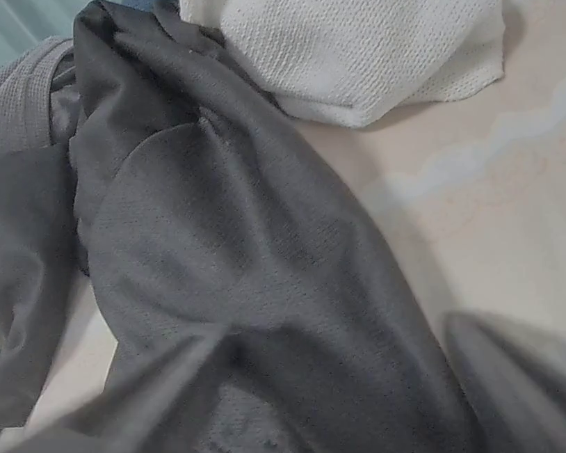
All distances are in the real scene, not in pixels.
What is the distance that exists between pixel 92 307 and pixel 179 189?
0.365ft

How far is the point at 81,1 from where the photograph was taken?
1.19 meters

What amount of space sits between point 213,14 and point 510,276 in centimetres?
15.0

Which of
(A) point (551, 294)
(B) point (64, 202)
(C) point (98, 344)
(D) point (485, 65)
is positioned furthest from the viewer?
(B) point (64, 202)

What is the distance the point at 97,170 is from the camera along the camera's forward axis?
144 mm

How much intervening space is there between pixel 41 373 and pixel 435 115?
226 millimetres

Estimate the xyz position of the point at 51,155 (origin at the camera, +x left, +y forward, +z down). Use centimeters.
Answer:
(14.7, 20.6, -3.8)

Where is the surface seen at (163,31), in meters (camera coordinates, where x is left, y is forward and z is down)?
(0.054, 0.137, -0.081)

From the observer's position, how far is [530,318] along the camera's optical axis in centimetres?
7.9

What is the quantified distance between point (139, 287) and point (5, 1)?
1835 mm

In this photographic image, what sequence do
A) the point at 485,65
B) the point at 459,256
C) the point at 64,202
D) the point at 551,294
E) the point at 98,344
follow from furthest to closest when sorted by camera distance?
1. the point at 64,202
2. the point at 98,344
3. the point at 485,65
4. the point at 459,256
5. the point at 551,294

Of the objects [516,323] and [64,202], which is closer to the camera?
[516,323]

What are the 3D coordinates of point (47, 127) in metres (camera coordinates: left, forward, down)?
(0.177, 0.237, -0.064)

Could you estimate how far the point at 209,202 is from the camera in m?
0.12

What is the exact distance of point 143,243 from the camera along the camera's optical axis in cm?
12.7

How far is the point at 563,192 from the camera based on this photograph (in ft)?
0.28

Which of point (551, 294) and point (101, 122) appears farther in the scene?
point (101, 122)

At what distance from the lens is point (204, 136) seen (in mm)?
131

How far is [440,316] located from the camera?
0.09 metres

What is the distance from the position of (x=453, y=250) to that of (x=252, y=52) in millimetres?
116

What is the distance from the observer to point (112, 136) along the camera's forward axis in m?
0.14

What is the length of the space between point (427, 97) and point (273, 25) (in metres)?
0.07

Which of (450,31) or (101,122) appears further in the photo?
(101,122)
